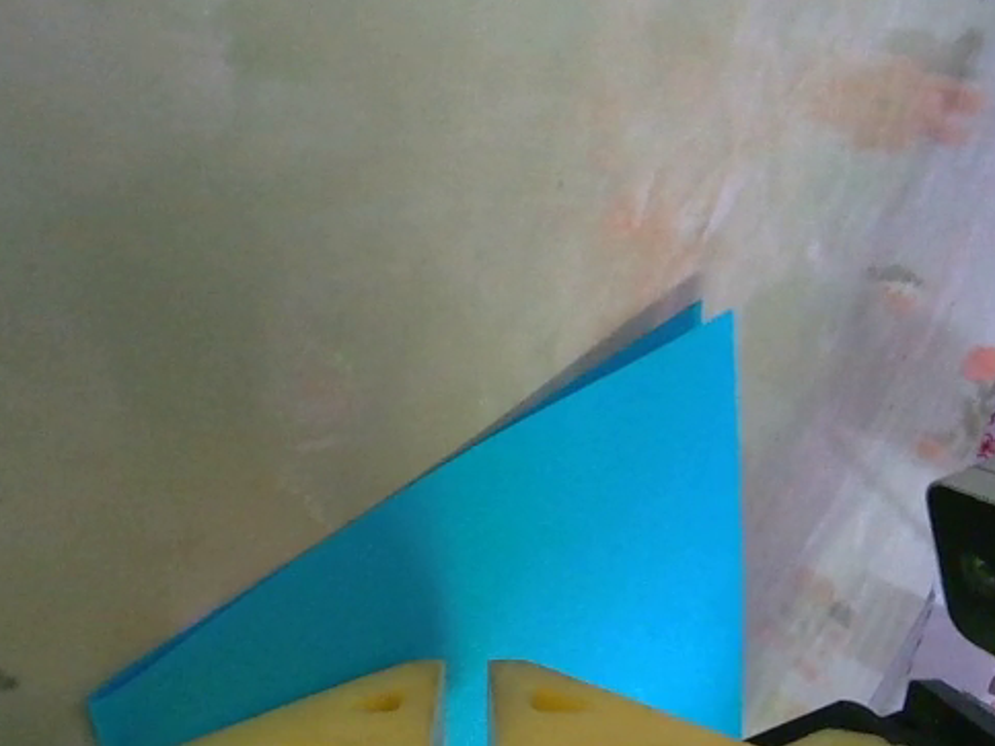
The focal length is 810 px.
Q: Is the target, the folded sheet near [599, 523], left or right of where the fingers are?
A: right
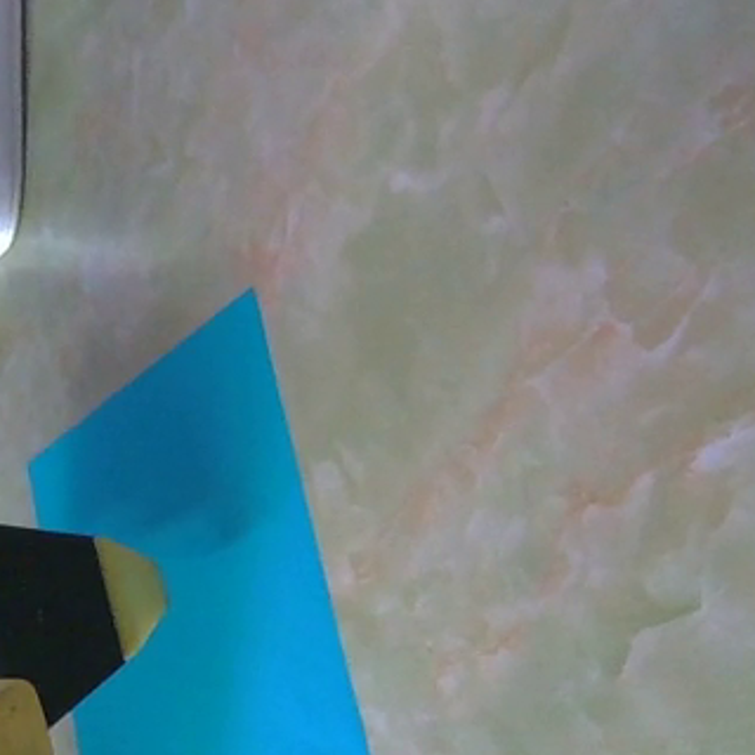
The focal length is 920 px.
Q: Is the target, the sheet near [218, 685], left or right of where the fingers are?
A: left
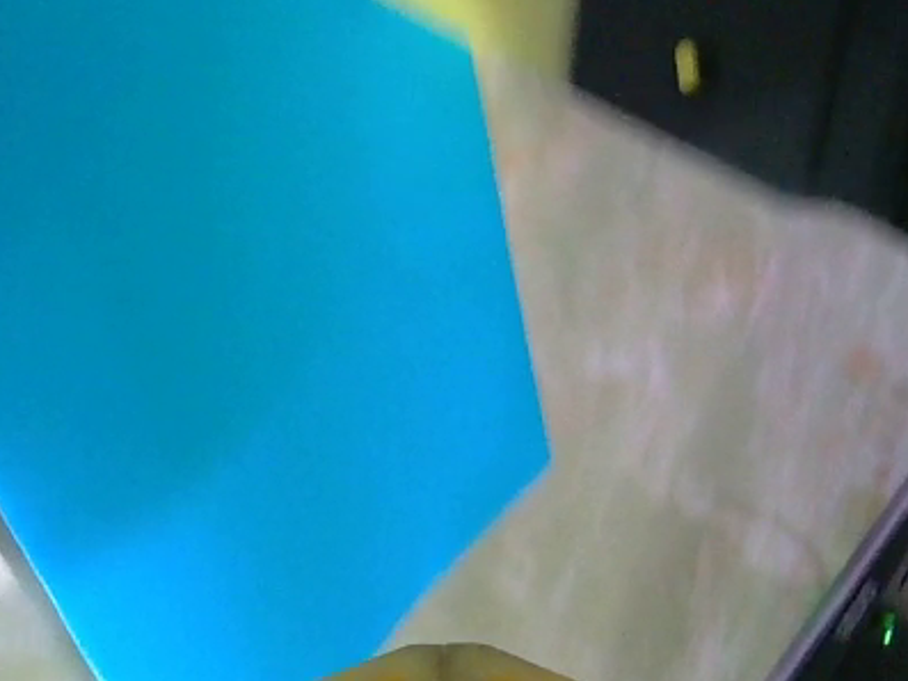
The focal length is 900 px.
Q: Is the target, the paper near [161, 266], left or right of where the fingers are?
A: left
